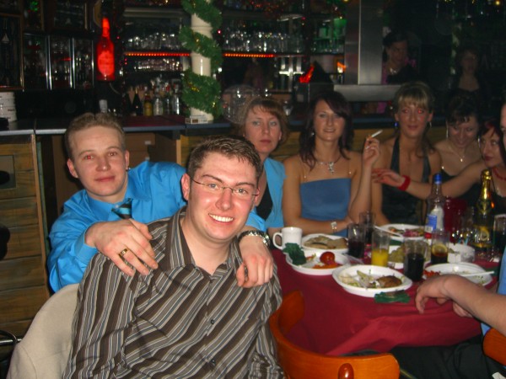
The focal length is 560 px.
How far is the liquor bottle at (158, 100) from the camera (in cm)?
517.7
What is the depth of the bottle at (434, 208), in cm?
225.9
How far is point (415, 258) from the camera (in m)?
1.84
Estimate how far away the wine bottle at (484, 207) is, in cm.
212.4
